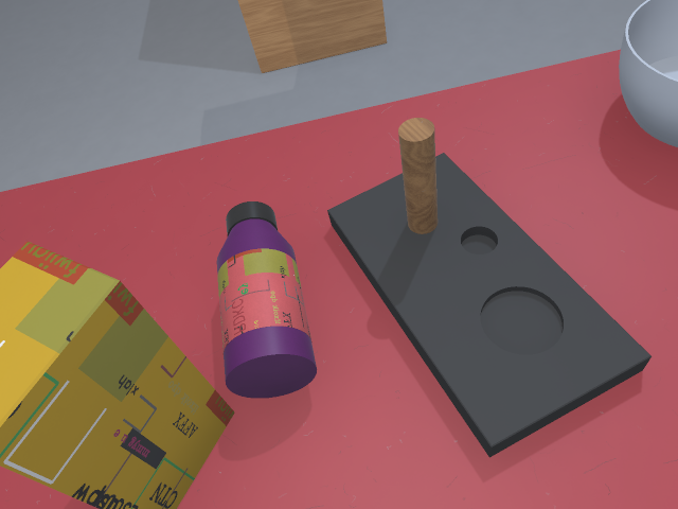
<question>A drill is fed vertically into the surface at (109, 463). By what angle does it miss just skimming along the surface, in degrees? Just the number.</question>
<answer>0</answer>
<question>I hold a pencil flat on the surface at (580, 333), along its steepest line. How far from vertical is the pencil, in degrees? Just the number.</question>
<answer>90</answer>
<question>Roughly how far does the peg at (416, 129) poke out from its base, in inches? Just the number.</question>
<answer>2.7</answer>
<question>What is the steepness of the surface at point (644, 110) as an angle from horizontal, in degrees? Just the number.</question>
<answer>74</answer>
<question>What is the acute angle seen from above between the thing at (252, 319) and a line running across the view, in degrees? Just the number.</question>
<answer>78</answer>
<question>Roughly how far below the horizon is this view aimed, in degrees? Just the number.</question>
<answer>52</answer>
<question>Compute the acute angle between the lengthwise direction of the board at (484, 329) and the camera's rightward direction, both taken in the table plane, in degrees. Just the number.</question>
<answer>63</answer>
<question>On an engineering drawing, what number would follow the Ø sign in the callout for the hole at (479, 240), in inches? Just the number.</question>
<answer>0.8</answer>
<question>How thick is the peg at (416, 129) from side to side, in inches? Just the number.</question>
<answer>0.7</answer>
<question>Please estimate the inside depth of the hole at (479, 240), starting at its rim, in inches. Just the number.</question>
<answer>0.3</answer>
